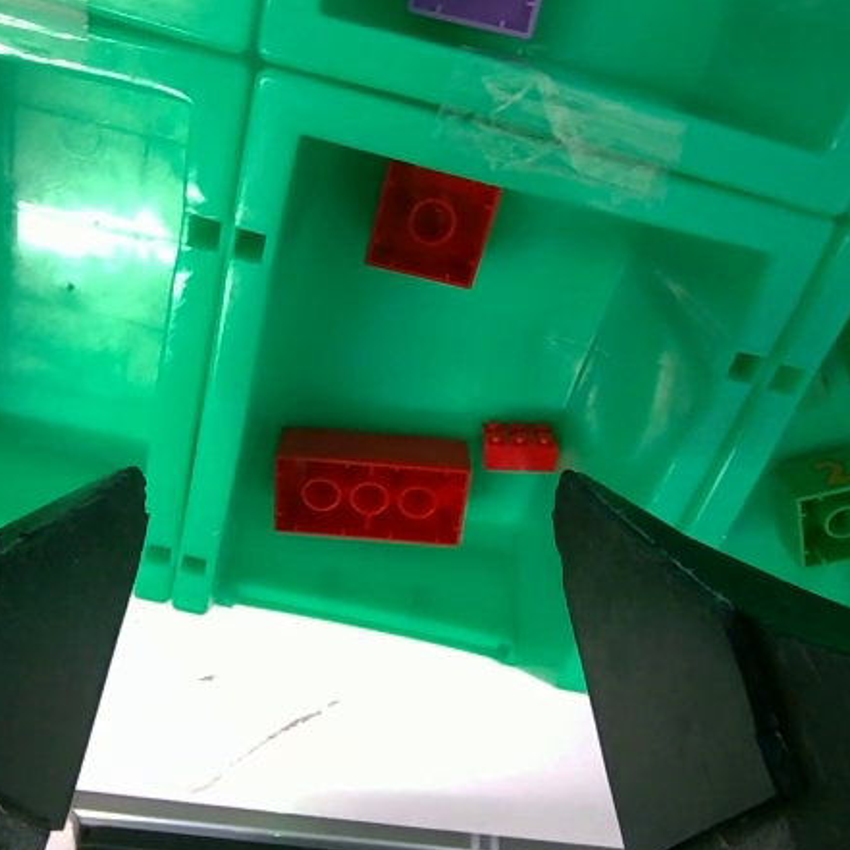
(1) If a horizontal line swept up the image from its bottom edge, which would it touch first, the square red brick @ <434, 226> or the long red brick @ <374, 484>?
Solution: the long red brick
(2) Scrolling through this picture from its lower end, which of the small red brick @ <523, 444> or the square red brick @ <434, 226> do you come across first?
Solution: the small red brick
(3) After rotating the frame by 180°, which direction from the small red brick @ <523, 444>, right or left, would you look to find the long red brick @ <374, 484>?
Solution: right
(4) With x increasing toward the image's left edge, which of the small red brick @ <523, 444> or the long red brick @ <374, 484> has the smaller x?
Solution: the small red brick
